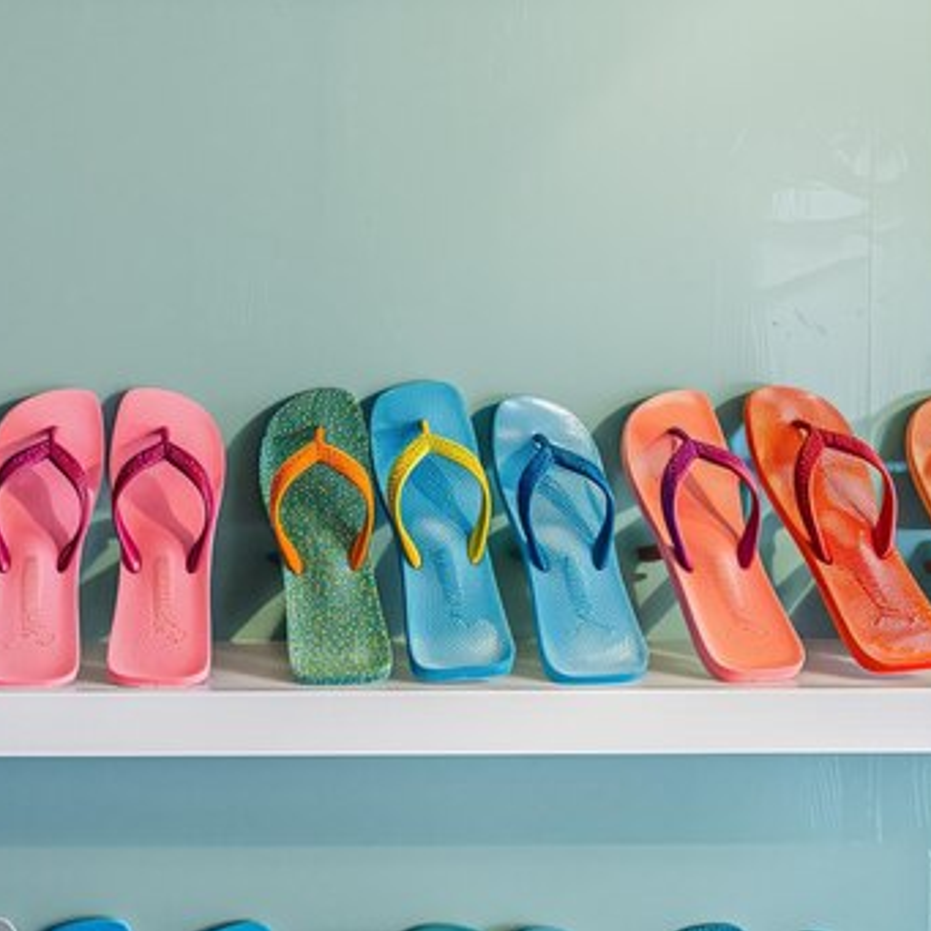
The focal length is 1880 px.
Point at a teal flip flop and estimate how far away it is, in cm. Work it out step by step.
Pixel: (440, 533)
Edges: (413, 383), (468, 678)
Size in the image = sqrt((468 - 413)**2 + (678 - 383)**2) = 300 px
Real size ~ 25.0 cm
Depth = focal length * real size / size in the image = 1880 * 25.0 / 300 = 156.7 cm
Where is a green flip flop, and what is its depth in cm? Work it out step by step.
Pixel: (326, 539)
Edges: (309, 391), (339, 683)
Size in the image = sqrt((339 - 309)**2 + (683 - 391)**2) = 294 px
Real size ~ 24.4 cm
Depth = focal length * real size / size in the image = 1880 * 24.4 / 294 = 156.0 cm
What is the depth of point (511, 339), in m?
1.618
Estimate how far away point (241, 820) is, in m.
1.614
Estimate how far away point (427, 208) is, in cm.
161.2
